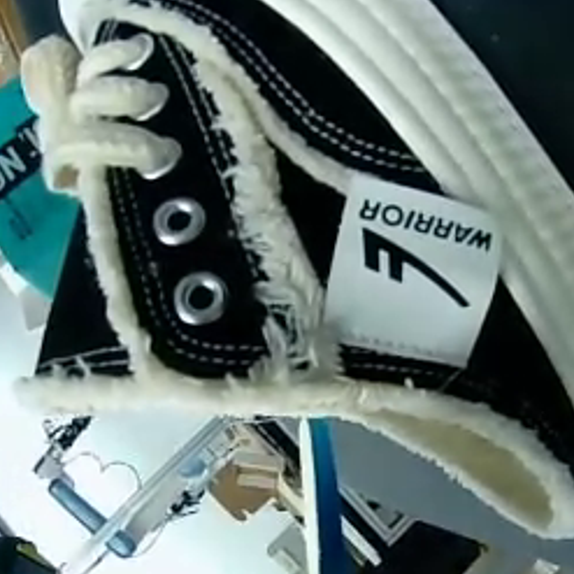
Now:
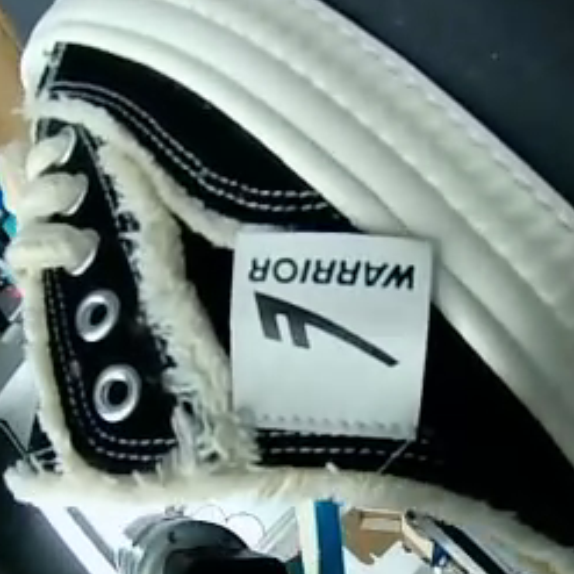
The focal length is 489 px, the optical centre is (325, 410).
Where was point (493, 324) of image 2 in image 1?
[534, 290]
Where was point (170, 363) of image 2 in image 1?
[263, 277]
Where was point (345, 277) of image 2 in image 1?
[440, 231]
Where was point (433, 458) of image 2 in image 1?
[478, 384]
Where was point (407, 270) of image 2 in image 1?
[486, 236]
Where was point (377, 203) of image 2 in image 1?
[462, 177]
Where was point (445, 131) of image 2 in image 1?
[509, 133]
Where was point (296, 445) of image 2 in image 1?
[373, 362]
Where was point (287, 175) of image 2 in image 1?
[390, 135]
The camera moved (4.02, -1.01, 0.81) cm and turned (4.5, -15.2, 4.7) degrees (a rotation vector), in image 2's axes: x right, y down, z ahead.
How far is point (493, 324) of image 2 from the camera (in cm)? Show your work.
Match in image 1: (534, 290)
Lens distortion: too large to triangulate
Estimated depth ≈ 7.7 cm
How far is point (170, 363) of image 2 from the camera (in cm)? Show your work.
Match in image 1: (263, 277)
Lens distortion: too large to triangulate
Estimated depth ≈ 8.8 cm
